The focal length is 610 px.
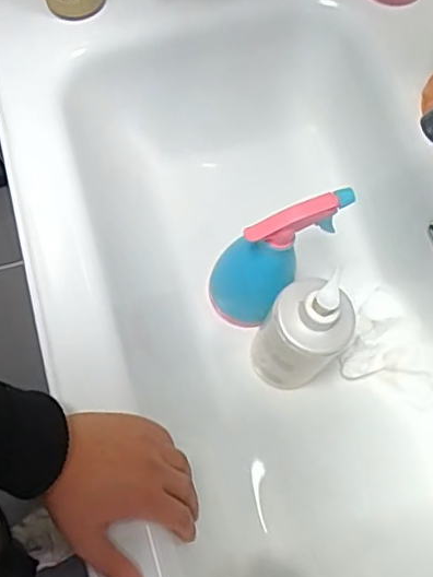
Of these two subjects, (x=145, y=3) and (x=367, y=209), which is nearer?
(x=145, y=3)

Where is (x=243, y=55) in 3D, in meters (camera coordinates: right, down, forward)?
(0.029, -0.254, 0.656)

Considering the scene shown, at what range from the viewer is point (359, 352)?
24.90 inches

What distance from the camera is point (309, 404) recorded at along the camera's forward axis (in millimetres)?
672

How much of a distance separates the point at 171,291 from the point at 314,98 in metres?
0.277

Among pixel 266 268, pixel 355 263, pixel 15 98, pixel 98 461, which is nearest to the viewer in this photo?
pixel 98 461

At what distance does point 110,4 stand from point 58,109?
0.403 ft

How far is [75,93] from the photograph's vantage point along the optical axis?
0.641 meters

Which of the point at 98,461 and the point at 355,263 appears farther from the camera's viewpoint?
the point at 355,263

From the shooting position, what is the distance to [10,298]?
132.4cm

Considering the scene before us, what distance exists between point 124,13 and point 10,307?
85.0 cm

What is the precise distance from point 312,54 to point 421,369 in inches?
13.94

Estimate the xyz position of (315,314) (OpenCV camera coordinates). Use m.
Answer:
(0.081, 0.021, 0.511)

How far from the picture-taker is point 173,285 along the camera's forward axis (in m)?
0.732

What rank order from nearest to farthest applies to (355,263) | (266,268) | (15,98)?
(266,268)
(15,98)
(355,263)

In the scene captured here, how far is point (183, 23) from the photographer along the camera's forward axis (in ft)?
2.077

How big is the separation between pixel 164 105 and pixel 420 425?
0.431 m

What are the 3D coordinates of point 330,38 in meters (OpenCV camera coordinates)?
(0.123, -0.269, 0.652)

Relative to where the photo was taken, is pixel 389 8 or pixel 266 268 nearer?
pixel 266 268

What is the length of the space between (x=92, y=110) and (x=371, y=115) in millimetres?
312

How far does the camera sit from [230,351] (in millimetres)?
711

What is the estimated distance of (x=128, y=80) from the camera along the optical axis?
647mm

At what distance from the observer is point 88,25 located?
0.617 m
